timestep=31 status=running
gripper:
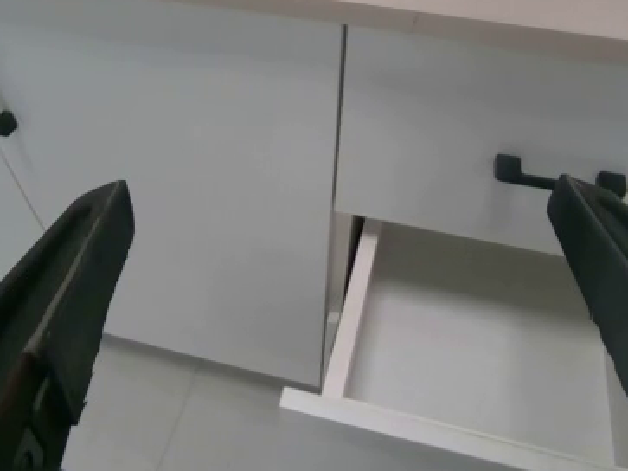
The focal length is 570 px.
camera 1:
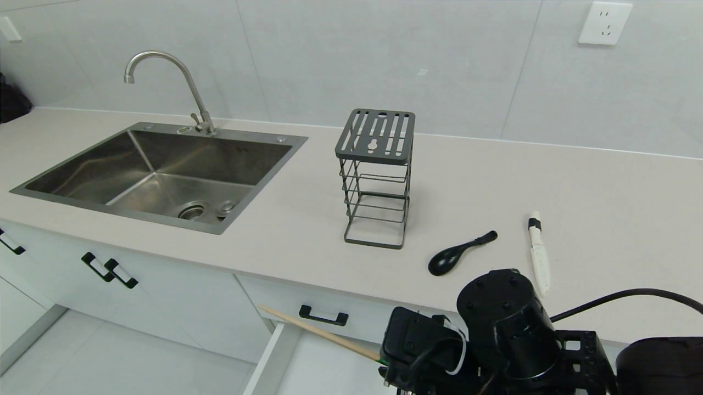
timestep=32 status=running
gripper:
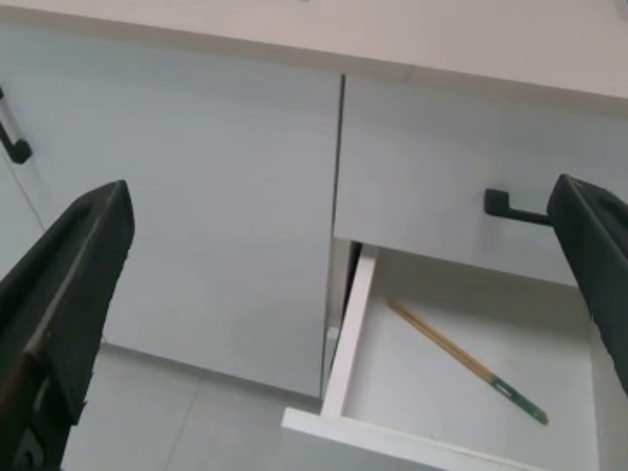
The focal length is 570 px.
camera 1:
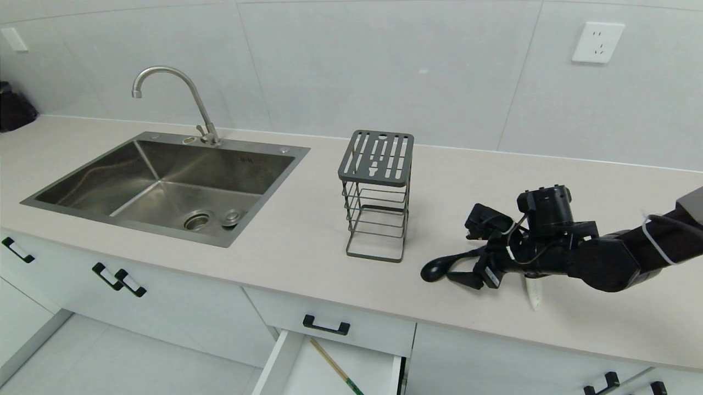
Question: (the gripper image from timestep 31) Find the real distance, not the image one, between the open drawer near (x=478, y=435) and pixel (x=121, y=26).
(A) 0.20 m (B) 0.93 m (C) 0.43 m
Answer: C

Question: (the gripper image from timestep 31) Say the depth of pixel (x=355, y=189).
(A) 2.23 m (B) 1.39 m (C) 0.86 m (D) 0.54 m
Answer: D

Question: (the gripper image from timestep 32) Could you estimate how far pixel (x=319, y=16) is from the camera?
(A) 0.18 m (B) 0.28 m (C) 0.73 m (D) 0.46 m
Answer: D

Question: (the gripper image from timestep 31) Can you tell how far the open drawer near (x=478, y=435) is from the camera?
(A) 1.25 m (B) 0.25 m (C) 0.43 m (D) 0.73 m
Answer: C

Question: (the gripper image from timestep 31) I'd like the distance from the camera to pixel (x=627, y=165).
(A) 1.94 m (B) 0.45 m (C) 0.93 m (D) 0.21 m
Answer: B

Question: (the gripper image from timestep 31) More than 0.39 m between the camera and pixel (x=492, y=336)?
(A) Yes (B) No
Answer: A

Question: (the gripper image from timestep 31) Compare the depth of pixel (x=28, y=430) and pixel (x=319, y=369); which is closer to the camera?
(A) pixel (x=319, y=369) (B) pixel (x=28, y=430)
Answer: B

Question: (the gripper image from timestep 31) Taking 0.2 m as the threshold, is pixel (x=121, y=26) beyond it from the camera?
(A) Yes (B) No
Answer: A

